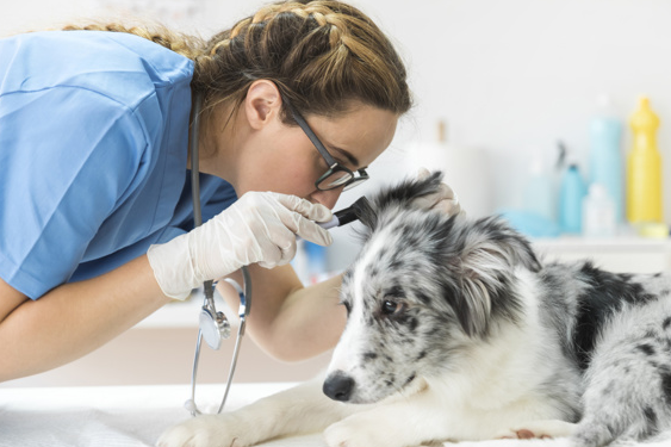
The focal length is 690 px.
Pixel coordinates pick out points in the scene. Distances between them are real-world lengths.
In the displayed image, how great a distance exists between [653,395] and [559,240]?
2512 millimetres

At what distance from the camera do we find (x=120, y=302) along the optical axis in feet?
4.47

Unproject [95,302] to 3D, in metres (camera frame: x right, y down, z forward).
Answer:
(-0.46, 0.15, 1.34)

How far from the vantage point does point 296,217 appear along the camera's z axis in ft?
4.73

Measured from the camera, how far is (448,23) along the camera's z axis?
4008mm

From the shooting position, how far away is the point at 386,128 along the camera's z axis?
5.33 ft

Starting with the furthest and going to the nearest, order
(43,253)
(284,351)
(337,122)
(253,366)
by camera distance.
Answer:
(253,366), (284,351), (337,122), (43,253)

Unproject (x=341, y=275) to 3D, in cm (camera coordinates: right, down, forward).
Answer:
(2, 14, 186)

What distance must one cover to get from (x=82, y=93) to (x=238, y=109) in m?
0.42

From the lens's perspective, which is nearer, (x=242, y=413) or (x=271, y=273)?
(x=242, y=413)

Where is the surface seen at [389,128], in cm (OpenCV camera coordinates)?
(13, -23, 164)

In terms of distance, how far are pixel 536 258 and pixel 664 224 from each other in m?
2.91

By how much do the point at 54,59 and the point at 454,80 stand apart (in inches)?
117

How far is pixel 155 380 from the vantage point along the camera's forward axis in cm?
366

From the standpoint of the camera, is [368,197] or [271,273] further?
[271,273]

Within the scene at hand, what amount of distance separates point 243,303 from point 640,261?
8.09 feet

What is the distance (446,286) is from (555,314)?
248mm

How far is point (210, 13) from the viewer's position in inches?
157

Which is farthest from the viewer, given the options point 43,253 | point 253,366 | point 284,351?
point 253,366

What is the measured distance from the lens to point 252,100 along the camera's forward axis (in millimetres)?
1587

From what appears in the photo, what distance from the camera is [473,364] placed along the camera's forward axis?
1373 mm

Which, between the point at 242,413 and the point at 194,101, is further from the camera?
the point at 194,101

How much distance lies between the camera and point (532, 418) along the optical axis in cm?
131
